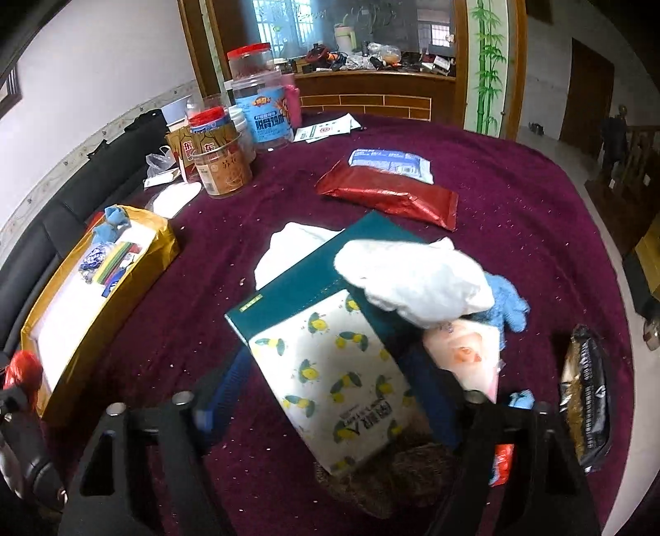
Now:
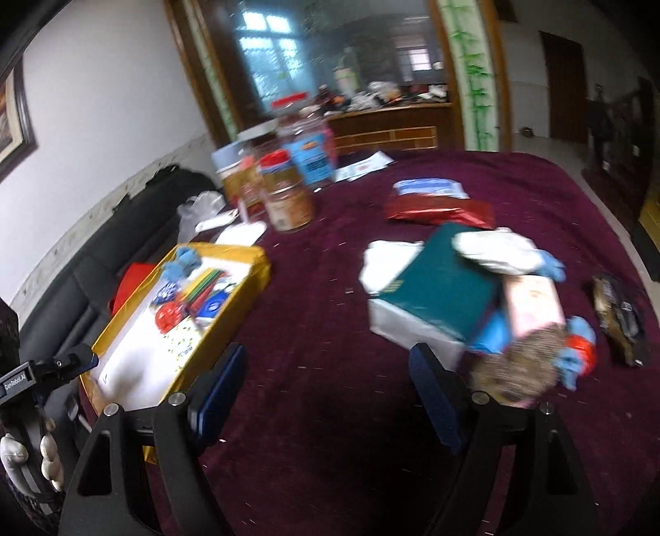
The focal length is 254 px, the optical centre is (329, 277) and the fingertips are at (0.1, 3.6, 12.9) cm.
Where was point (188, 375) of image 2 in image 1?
[81, 354]
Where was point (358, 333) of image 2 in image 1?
[227, 338]
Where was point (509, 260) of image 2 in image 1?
[410, 302]
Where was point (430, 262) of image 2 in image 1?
[305, 277]
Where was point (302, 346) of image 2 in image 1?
[175, 340]
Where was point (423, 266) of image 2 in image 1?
[294, 281]
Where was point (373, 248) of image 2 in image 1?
[281, 232]
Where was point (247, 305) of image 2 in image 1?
[147, 282]
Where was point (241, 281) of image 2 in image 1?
[139, 261]
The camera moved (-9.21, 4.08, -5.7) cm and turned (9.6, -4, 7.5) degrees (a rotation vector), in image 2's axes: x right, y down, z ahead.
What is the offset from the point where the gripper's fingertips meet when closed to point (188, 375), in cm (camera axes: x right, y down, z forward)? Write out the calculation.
Match in image 1: (81, 354)
Lens distortion: too large to triangulate
Estimated depth: about 22.3 cm
Right of the camera: about -14.8 cm
Down from the camera: about 10.3 cm
From the fingertips = (right, down, depth) - fingertips = (-14.8, 10.3, 22.3) - (0.1, 3.6, 12.9) = (-14.9, 6.7, 9.4) cm
Between the fingers? no
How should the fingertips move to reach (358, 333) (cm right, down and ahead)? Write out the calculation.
Match in image 1: (227, 338)
Lens distortion: small
Without the rotation = (227, 338) rotated by (-9.6, 4, -7.5) degrees = (253, 396)
Shift in x = 253 - 358 = -105 px
Pixels from centre = 253 - 329 = -76 px
Depth = (focal length * move right - pixels from centre * move ahead) / shift = (254 * (-9.21) - (-76) * (-5.7)) / (-105) = (-2339.34 - 433.2) / (-105) = -2772.54 / (-105) = 26.4 cm
Right of the camera = (x - centre x) * depth / focal length = (358 - 329) * 26.4 / 254 = 3.0 cm
Down from the camera = (y - centre y) * depth / focal length = (333 - 277) * 26.4 / 254 = 5.8 cm
From the fingertips = (right, down, depth) - fingertips = (3.0, 5.8, 26.4) - (0.1, 3.6, 12.9) = (2.9, 2.2, 13.5) cm
Between the fingers? no
